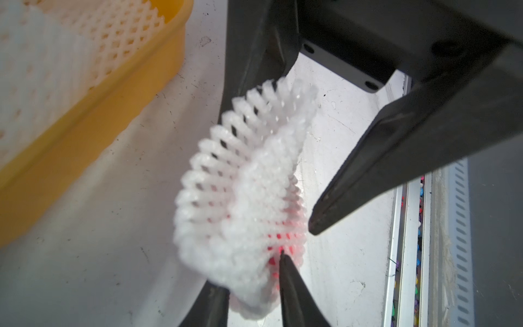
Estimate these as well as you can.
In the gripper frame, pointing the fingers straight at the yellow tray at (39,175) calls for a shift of 116 mm to the left and 38 mm up.
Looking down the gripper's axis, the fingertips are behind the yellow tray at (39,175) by 21 mm.
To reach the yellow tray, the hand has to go left.
